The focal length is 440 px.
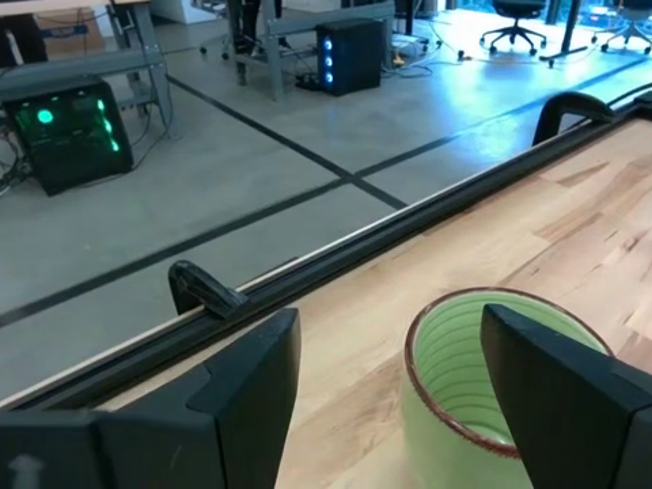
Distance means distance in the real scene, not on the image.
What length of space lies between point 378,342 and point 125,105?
298.1 centimetres

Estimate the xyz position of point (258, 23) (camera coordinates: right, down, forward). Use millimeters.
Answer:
(-527, -1739, 3498)

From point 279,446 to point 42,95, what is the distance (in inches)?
103.04

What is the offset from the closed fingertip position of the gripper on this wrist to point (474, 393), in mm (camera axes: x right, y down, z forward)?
(69, 65, 136)

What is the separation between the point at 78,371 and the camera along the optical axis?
299mm

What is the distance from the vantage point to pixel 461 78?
3.732 metres

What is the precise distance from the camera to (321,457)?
25.9cm

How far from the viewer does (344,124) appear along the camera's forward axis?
9.752 ft

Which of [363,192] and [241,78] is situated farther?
[241,78]

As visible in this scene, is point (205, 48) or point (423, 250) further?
point (205, 48)

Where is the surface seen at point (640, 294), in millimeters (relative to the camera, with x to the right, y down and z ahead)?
(266, 42, 356)

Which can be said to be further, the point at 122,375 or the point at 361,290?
the point at 361,290

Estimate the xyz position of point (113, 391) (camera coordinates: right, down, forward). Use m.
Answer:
(-0.143, 0.100, 0.302)

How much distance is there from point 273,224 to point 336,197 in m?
0.362

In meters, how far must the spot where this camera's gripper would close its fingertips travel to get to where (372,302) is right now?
0.258

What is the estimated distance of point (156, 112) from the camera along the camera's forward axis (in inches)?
125.90

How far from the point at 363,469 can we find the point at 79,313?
1.653 m

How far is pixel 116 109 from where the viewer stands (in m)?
2.397

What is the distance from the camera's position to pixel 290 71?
3776 mm

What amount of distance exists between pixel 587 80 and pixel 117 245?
3.758m

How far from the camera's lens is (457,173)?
2322 mm

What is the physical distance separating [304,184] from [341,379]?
80.87 inches

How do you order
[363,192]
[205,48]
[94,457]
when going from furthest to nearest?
[205,48] > [363,192] > [94,457]

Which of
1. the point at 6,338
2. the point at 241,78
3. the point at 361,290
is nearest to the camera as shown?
the point at 361,290

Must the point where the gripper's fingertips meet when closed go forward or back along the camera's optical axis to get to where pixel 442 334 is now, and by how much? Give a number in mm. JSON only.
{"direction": "forward", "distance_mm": 105}

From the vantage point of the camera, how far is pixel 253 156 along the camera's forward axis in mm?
2633

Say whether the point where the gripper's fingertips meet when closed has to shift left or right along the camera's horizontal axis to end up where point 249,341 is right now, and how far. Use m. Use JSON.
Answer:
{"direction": "left", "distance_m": 0.030}
